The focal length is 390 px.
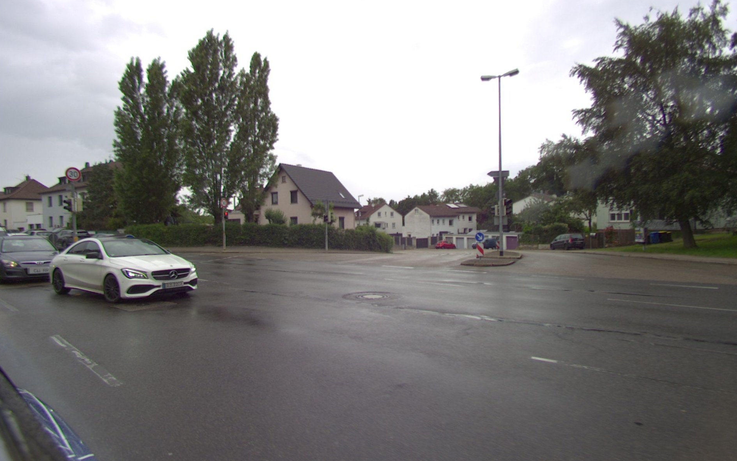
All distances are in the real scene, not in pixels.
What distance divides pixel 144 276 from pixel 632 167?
3206cm

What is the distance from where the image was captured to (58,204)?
53.7 metres

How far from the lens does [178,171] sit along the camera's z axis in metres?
33.7

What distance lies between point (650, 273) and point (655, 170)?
1486 centimetres

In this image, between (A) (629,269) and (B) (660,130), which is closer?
(A) (629,269)

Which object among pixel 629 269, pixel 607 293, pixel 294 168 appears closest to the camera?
pixel 607 293

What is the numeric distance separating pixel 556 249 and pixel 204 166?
116ft

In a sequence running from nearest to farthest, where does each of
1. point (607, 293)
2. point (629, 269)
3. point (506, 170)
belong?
point (607, 293) → point (629, 269) → point (506, 170)

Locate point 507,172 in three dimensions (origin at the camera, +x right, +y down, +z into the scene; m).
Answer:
(8.05, -3.29, 22.70)

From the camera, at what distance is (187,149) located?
30.2 meters

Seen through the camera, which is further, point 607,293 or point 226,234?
point 226,234

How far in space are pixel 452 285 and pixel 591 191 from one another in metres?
23.0

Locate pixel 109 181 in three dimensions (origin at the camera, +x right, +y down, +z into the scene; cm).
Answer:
(-2516, -459, 3717)

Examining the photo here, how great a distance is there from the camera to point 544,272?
1399 cm

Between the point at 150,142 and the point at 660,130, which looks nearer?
the point at 660,130

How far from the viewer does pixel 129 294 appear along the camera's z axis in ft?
26.6

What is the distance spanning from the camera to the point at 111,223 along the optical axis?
34296mm

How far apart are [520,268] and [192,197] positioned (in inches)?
966

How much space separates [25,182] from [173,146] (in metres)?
58.1

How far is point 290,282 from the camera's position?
39.1ft

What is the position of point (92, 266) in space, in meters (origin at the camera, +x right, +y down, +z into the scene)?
(-6.26, 0.79, 8.67)

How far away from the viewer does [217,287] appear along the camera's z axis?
10.9 meters

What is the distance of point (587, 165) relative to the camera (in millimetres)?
28567
